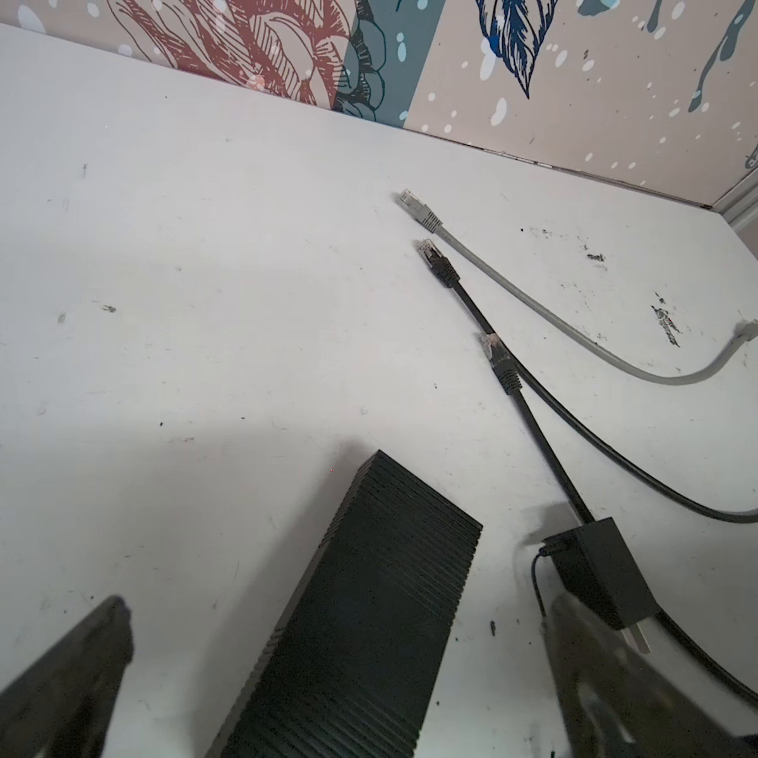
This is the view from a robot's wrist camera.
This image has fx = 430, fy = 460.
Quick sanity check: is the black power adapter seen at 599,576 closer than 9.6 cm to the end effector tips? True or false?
False
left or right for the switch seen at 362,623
Right
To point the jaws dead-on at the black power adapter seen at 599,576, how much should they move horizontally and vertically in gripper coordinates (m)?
Right: 0.143 m, down: 0.107 m
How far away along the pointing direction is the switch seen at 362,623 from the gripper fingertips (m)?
Around 0.054 m
